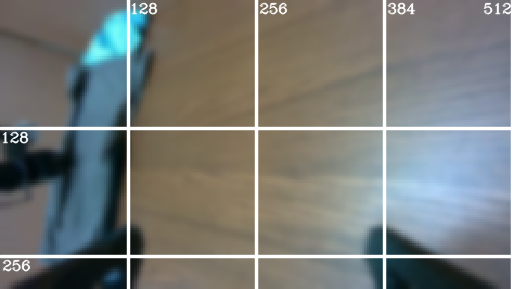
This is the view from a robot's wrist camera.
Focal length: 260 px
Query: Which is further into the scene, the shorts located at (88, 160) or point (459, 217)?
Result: shorts located at (88, 160)
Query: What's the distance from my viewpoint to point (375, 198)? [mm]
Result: 249
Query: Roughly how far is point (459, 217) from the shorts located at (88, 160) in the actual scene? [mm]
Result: 652
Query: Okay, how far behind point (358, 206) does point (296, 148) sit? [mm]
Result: 55
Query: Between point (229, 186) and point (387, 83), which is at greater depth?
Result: point (229, 186)
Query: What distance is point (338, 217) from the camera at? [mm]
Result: 266
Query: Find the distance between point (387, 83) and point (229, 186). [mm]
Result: 235
